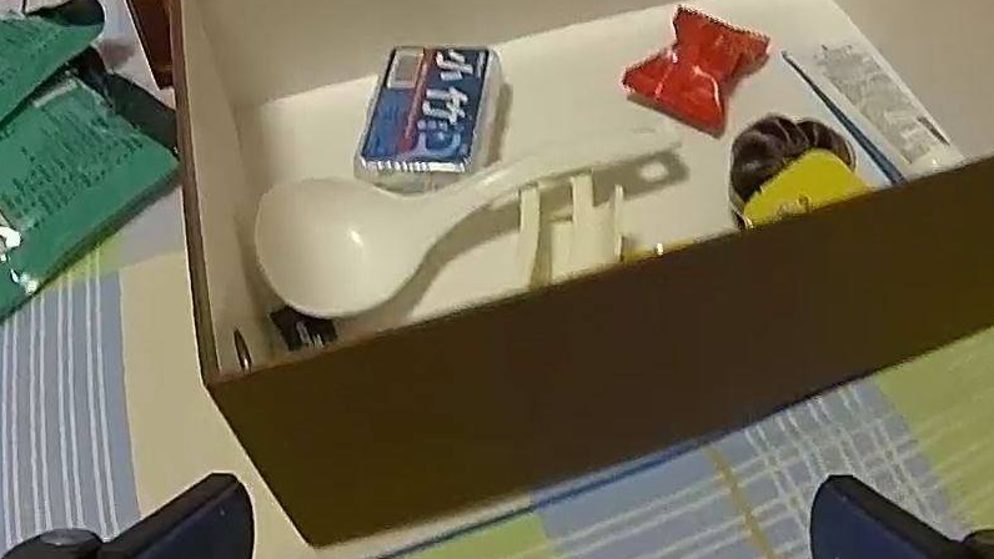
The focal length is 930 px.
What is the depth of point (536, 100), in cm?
45.3
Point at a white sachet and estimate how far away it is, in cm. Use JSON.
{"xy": [873, 109], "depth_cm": 43.9}
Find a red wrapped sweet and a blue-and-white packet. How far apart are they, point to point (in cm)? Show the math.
Red wrapped sweet: pixel (698, 63), depth ≈ 43.3 cm
Blue-and-white packet: pixel (436, 115), depth ≈ 40.5 cm
Difference in the image plane ≈ 12.5 cm
Depth difference = 43.3 − 40.5 = 2.8 cm
Total distance = √(difference in the image plane² + depth difference²) = √(12.5² + 2.8²) = 12.8 cm
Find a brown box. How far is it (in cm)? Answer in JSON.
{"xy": [679, 340], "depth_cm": 27.9}
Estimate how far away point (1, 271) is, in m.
0.379
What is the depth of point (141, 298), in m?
0.388
